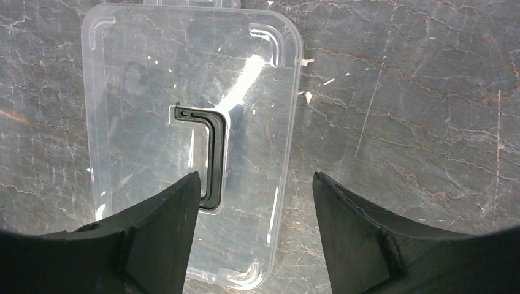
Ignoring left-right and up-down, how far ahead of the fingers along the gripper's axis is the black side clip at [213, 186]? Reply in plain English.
Estimated 2.5 cm.
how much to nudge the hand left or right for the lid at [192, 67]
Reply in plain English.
5.0 cm left to line up with the lid at [192, 67].
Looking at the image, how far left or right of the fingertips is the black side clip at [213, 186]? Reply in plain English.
Looks like 3.3 cm left.
